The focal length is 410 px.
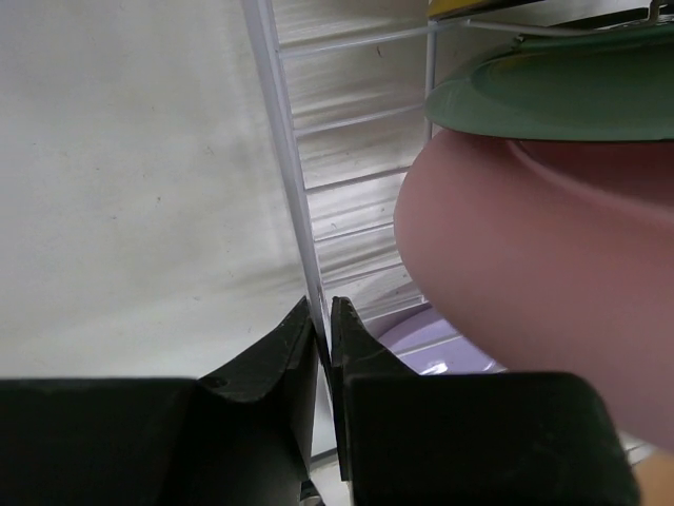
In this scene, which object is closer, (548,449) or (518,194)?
(548,449)

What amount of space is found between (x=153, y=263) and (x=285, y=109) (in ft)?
0.347

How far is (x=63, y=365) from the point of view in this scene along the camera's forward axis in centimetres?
24.0

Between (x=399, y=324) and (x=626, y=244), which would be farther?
(x=399, y=324)

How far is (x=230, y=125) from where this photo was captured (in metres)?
0.182

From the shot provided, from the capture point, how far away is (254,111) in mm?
181

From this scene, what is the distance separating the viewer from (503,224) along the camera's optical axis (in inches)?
4.22

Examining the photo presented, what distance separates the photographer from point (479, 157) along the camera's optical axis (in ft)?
0.411

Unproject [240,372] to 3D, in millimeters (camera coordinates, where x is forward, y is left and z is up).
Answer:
(80, 19, -22)

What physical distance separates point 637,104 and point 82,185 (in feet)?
0.653

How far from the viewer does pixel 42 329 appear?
220 mm

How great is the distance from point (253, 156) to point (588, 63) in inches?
5.46

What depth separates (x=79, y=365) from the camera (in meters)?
0.244

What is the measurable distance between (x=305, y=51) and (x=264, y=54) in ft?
0.056

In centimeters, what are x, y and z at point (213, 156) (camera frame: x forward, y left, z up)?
(18.9, 5.8, 4.7)

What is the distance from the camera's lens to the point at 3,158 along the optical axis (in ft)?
0.533

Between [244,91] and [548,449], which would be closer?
[548,449]

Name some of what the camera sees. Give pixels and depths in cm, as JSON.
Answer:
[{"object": "pink plate", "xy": [548, 286], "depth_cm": 9.5}]
